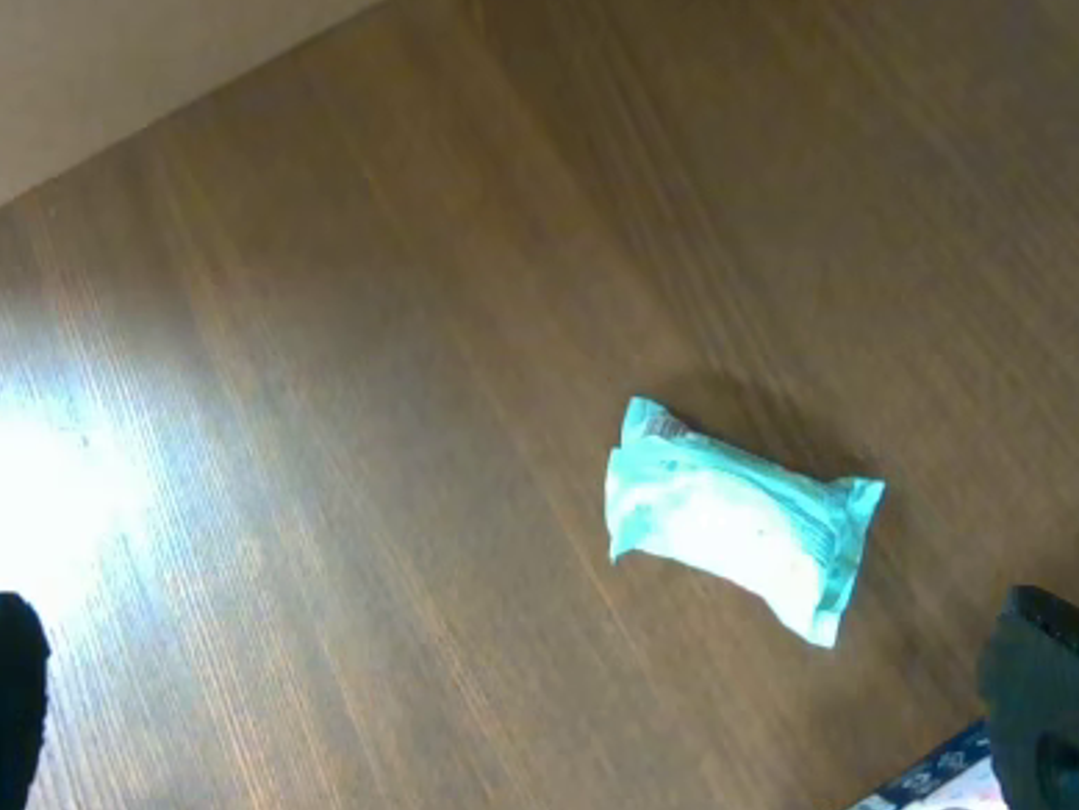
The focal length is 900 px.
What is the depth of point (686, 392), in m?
0.45
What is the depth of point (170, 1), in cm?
47.0
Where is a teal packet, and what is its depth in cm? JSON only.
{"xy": [717, 511], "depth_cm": 39.0}
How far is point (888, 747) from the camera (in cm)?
38.5
